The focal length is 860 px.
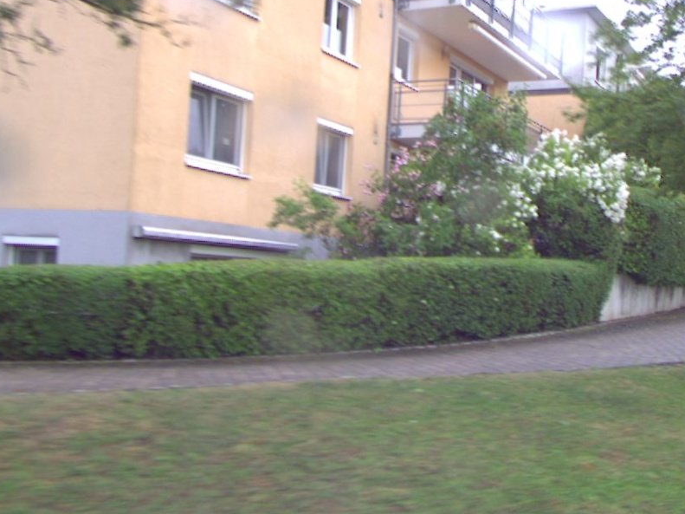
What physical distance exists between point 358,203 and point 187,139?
5252 mm

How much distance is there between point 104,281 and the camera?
33.2 feet

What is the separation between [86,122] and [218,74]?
2.34m

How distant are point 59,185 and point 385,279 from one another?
607 cm

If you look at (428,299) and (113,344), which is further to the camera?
(428,299)

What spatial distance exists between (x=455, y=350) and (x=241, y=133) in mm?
6591

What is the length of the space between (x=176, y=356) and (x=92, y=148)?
187 inches

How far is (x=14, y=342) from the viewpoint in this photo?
34.2 feet

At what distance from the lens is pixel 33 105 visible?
47.6 feet

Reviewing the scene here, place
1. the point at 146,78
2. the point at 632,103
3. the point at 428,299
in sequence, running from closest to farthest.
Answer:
the point at 632,103, the point at 428,299, the point at 146,78

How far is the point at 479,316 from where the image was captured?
473 inches

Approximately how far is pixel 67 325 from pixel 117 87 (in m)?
4.66

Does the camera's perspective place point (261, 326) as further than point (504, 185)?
No

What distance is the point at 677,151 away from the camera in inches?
305

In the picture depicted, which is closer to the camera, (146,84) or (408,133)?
(146,84)

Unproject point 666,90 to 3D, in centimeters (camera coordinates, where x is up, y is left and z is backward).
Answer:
(141, -284, -737)

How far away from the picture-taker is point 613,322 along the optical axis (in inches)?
566

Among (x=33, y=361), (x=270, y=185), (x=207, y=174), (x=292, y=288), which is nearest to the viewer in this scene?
(x=33, y=361)

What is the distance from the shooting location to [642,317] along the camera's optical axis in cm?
1511

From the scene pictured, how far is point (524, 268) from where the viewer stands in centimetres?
1218

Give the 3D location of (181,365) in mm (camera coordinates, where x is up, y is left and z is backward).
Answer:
(-1165, 1788, -9747)

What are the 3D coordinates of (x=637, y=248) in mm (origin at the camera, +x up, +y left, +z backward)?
(163, -5394, -15375)

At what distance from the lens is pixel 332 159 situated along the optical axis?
18277mm
